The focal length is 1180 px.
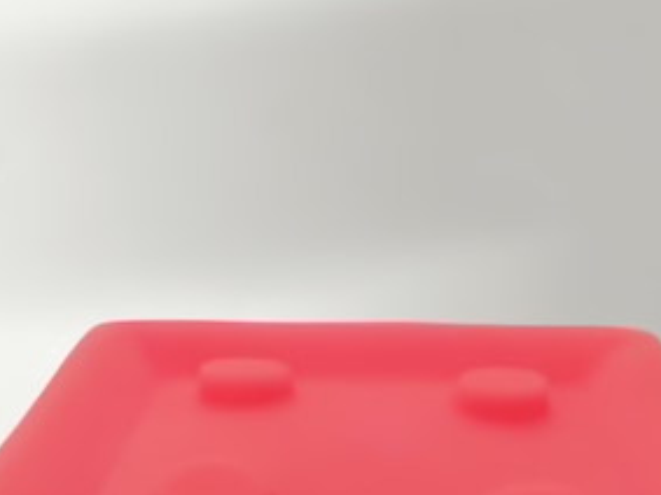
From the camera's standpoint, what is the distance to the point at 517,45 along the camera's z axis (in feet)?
0.67

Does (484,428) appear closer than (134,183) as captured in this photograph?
Yes

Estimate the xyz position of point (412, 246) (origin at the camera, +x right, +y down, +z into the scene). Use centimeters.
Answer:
(1.5, 0.0, 21.1)

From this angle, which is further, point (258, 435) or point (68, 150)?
point (68, 150)

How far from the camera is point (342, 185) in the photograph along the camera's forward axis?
0.21m

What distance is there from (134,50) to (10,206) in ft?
0.12

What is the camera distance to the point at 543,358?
100 millimetres

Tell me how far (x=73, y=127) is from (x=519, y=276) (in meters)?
0.08

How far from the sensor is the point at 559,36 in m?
0.20

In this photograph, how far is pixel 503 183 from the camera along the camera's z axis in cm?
20.7

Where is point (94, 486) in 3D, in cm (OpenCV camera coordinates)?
(-1.5, 1.6, 7.6)

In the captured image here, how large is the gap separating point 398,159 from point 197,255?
0.04 m

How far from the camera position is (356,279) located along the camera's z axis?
0.21 metres

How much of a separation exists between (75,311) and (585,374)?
136 mm

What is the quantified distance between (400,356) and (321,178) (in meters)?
0.11

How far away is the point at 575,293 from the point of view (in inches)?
8.29

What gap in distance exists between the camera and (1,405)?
0.22 metres

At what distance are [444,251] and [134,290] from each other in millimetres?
57

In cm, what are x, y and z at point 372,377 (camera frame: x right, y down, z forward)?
(0.3, 1.1, 9.7)

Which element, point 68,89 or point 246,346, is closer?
point 246,346

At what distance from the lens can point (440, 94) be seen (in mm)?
205
